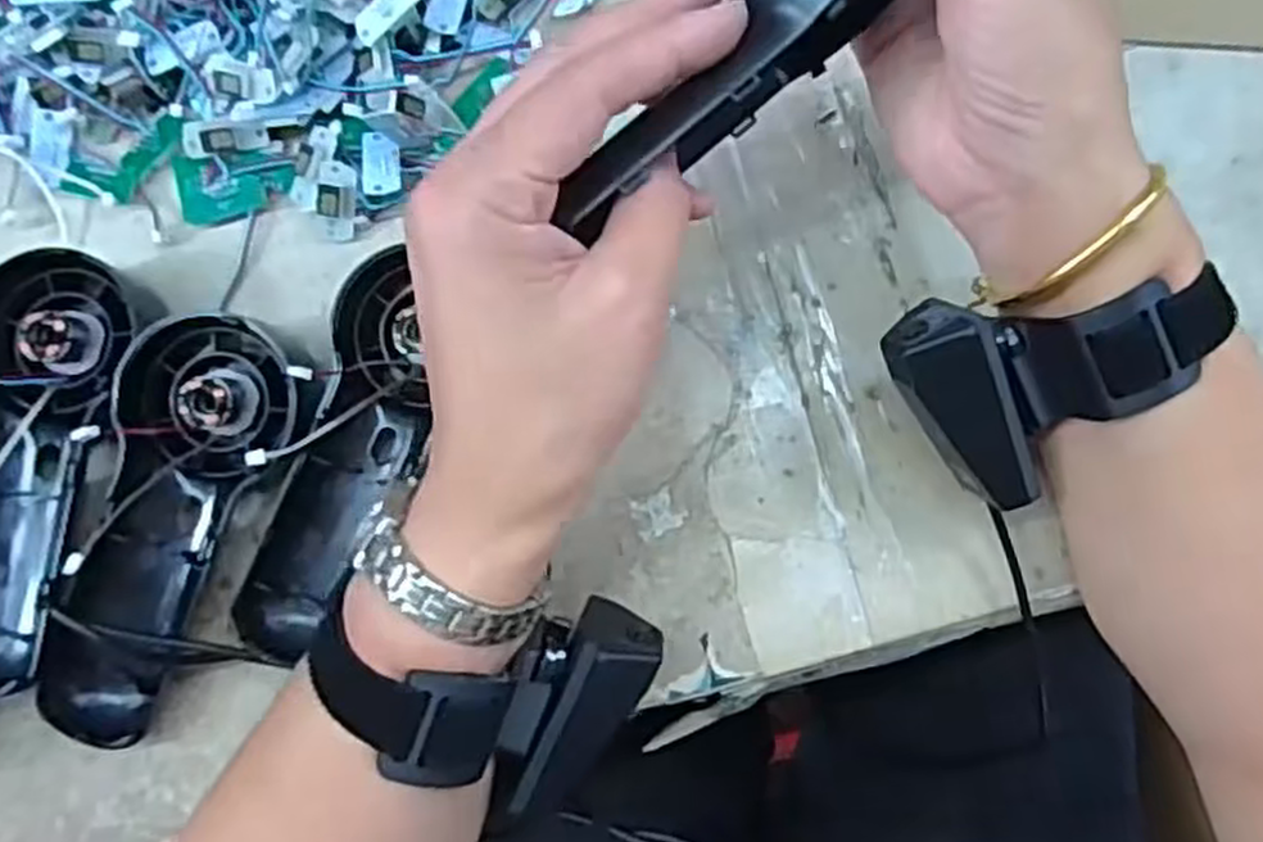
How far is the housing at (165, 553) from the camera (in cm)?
33.6
